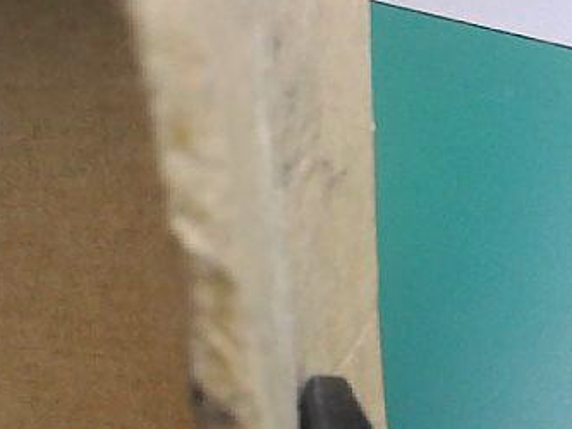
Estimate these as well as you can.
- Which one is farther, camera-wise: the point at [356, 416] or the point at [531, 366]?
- The point at [531, 366].
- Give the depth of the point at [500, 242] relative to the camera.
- The camera is 48.1cm from the point at [500, 242].
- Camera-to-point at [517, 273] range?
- About 46.8cm.
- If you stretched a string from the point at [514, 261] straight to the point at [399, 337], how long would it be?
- Roughly 7.7cm.
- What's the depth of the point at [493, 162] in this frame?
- It's 51.3cm away.
